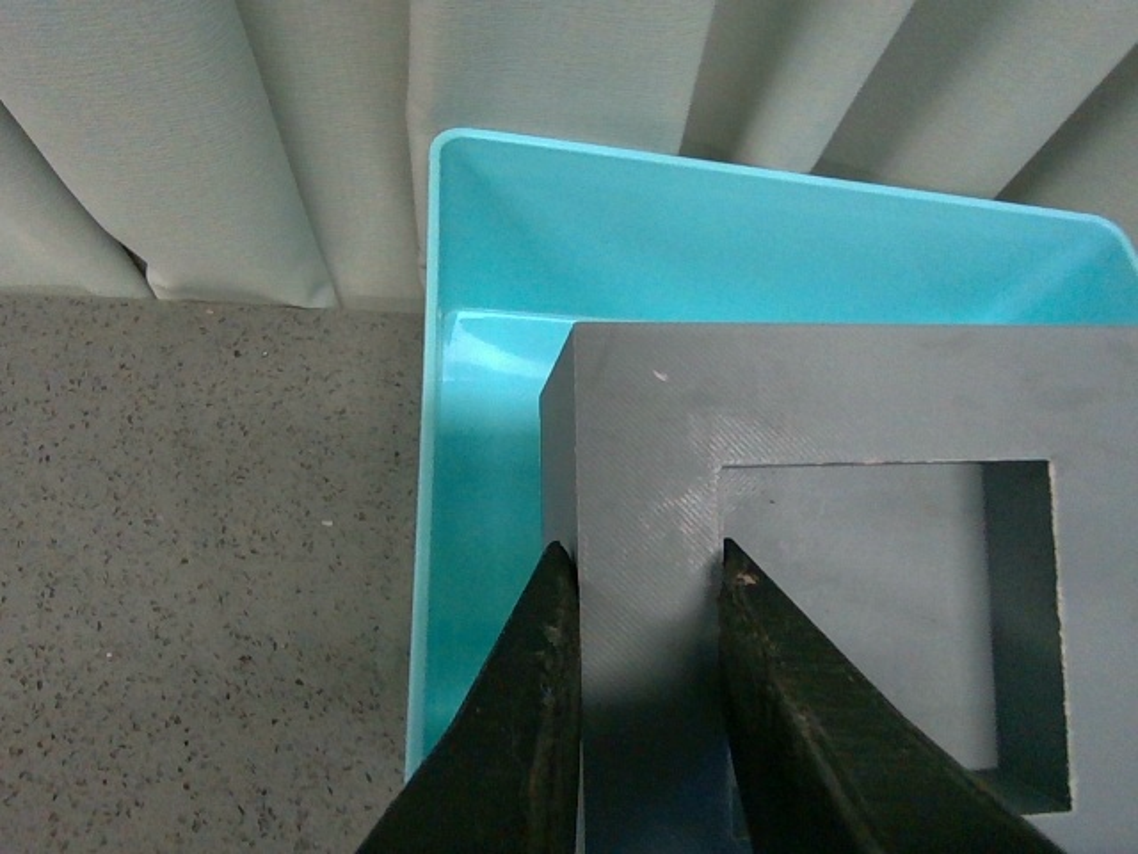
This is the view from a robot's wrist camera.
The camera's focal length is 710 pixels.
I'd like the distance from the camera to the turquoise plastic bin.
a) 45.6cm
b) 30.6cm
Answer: b
